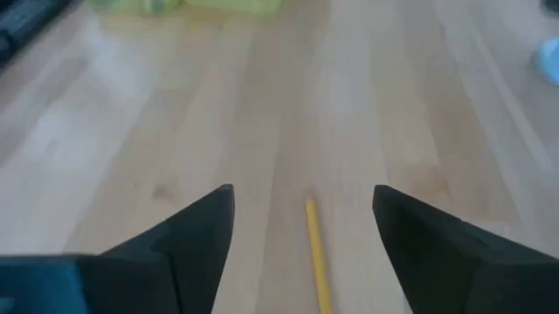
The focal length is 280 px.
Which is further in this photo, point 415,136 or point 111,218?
point 415,136

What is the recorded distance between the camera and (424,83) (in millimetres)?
301

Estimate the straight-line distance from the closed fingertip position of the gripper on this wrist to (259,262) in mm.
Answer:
100

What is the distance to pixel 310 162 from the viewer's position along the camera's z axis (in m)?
0.240

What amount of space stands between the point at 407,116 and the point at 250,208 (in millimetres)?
174

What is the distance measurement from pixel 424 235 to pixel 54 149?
0.296m

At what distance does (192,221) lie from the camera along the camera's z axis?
0.246ft

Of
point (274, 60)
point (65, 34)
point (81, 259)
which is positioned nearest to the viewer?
point (81, 259)

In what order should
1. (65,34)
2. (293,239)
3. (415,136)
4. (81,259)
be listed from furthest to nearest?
(65,34) → (415,136) → (293,239) → (81,259)

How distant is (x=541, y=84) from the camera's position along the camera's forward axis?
0.297 m

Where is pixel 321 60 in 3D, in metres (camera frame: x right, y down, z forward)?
(0.050, -0.111, 0.326)

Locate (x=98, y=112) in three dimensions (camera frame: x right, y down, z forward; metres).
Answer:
(-0.178, -0.044, 0.279)

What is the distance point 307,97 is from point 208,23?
19.1 cm

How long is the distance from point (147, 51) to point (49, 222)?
8.67 inches

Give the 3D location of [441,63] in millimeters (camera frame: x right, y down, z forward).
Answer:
(186, -107, 321)

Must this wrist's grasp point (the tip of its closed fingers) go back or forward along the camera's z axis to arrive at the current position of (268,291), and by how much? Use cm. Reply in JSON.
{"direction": "forward", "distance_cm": 7.0}

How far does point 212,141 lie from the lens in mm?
255

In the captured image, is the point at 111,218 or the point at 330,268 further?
the point at 111,218

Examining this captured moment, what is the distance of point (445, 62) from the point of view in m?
0.322

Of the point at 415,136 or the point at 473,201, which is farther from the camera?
the point at 415,136

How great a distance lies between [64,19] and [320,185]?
0.426 meters

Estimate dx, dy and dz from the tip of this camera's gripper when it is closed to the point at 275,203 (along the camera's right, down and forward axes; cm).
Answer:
(-1.3, 1.7, 10.8)

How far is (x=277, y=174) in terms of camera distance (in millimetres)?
234

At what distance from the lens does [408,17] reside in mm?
381

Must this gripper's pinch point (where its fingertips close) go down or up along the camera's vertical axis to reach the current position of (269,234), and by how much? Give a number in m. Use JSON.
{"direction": "down", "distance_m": 0.036}

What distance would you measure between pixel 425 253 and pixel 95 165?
0.836 feet

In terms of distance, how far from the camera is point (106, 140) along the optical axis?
25.7cm
